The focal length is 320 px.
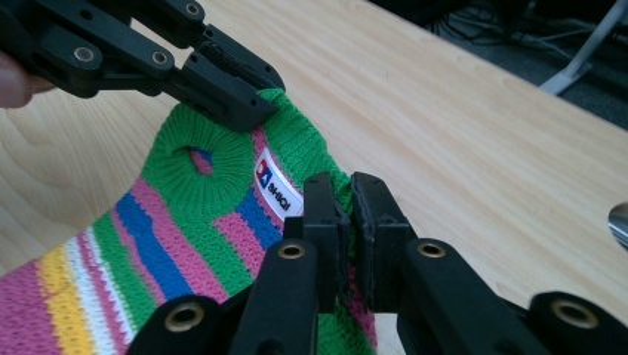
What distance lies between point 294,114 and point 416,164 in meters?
0.134

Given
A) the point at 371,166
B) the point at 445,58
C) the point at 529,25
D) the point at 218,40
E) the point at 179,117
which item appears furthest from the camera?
the point at 529,25

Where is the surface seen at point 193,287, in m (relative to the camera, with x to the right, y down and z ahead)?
(-0.059, 0.054, 0.157)

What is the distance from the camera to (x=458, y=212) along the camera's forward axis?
0.210m

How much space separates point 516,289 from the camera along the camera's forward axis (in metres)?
0.180

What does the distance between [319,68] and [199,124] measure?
0.538 feet

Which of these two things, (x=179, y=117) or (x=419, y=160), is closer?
(x=179, y=117)

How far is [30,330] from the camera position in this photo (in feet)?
0.465

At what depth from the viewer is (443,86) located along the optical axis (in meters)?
0.286

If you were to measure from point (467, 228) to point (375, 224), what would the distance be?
15.3 cm

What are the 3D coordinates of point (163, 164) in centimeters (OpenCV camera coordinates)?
(-8.7, -0.7, 18.7)

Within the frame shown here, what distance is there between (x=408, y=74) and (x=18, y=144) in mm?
323

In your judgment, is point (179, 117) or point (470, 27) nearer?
point (179, 117)

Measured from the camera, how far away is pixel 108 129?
0.826 ft

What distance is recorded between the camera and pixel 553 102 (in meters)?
0.274

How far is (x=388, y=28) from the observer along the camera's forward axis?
0.342 meters

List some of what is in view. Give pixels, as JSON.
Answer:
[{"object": "label", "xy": [276, 185]}]

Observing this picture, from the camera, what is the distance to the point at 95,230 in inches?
7.31
